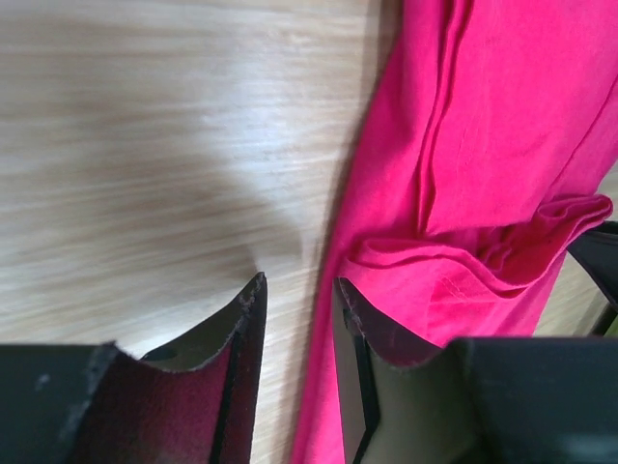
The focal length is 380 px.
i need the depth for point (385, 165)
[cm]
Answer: 14.0 centimeters
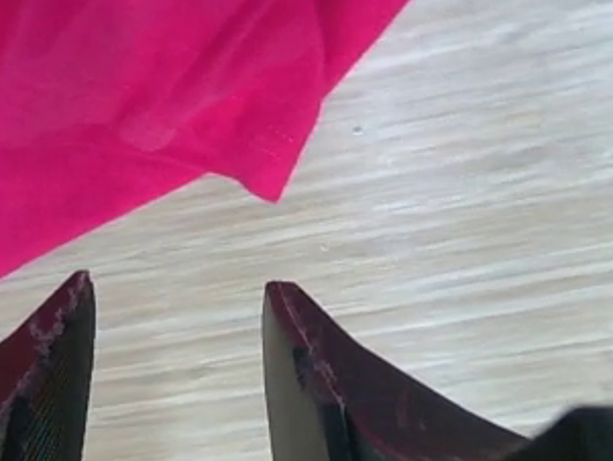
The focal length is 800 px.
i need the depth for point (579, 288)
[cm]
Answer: 28.6 centimeters
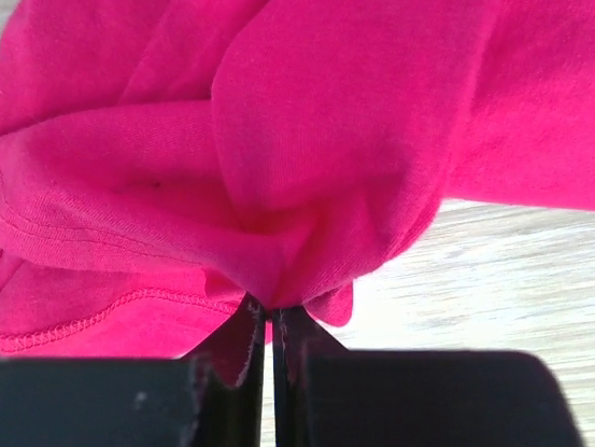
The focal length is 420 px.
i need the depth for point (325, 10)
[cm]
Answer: 9.8 centimeters
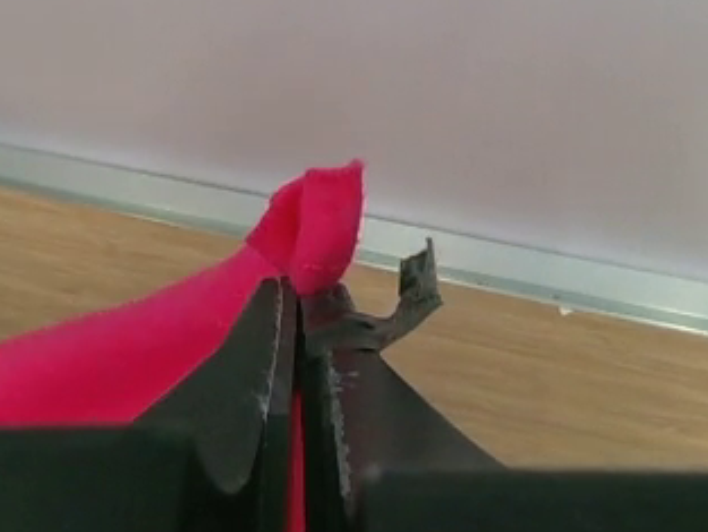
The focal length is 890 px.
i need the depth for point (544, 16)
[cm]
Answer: 33.1 centimeters
